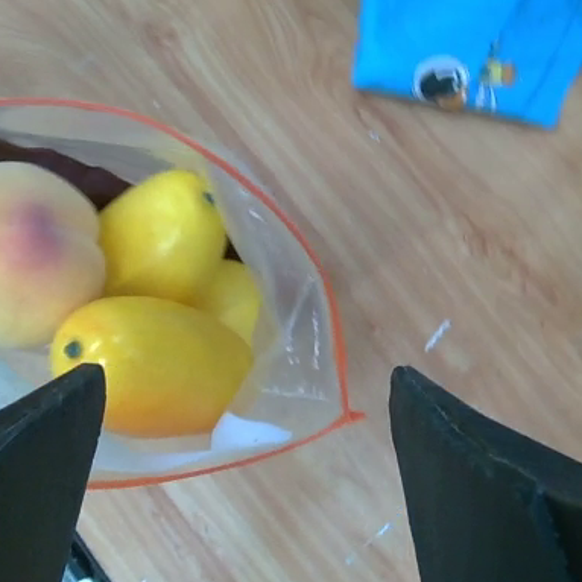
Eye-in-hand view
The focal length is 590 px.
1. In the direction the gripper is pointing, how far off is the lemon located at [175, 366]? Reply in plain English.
Depth-wise, along the approach, the lemon located at [175, 366] lies in front of the fingers by 2in.
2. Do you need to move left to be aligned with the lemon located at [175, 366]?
Yes.
